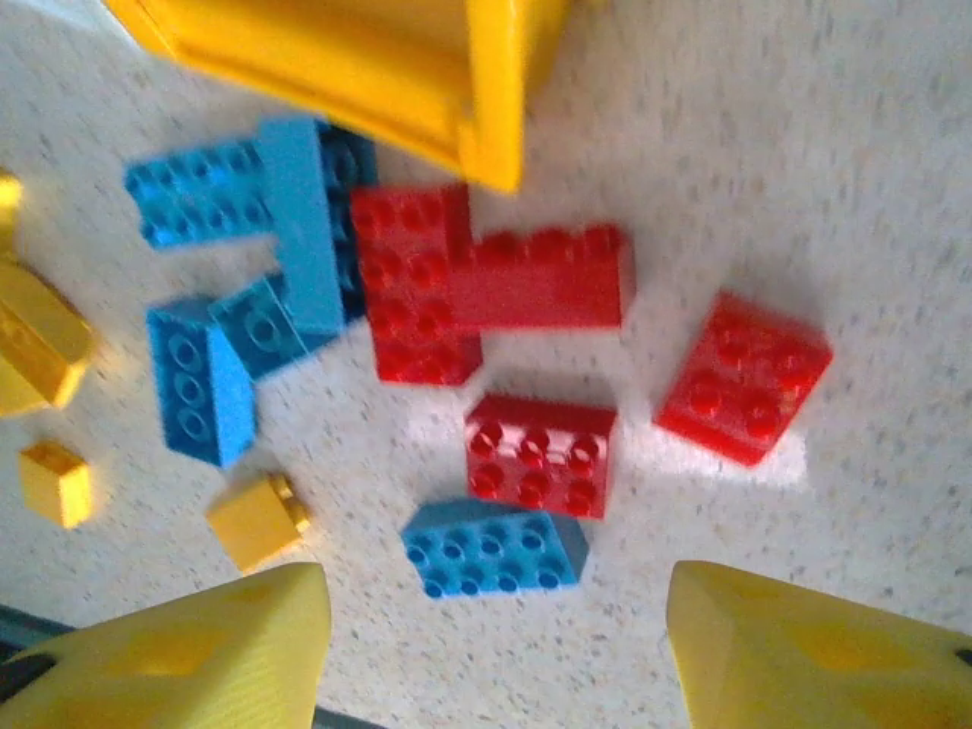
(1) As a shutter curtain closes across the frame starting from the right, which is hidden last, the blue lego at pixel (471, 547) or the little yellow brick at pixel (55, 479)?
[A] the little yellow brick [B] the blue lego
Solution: [A] the little yellow brick
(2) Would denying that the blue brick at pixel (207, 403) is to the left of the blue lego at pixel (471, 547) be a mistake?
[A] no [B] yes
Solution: [B] yes
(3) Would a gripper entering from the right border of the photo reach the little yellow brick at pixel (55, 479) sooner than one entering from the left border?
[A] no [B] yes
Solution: [A] no
